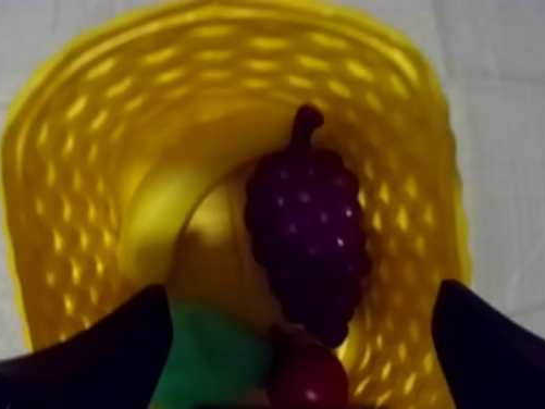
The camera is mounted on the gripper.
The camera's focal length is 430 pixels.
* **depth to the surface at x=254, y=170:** 229 mm
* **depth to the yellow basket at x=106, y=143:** 189 mm
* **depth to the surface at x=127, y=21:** 147 mm
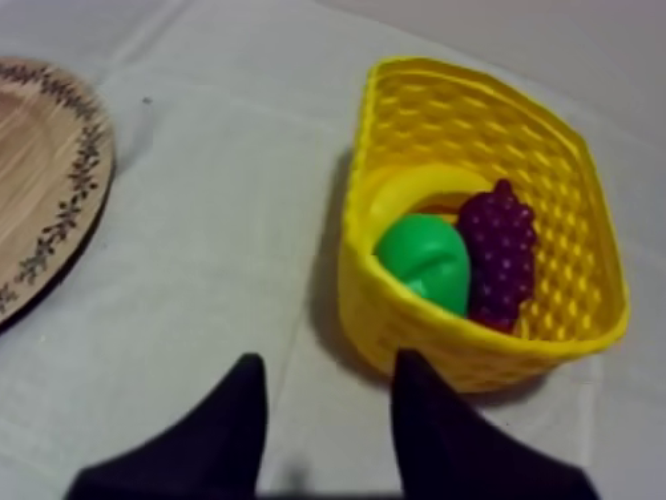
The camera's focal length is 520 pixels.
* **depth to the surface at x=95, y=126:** 364 mm
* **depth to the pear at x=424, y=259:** 311 mm
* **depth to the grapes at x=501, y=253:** 344 mm
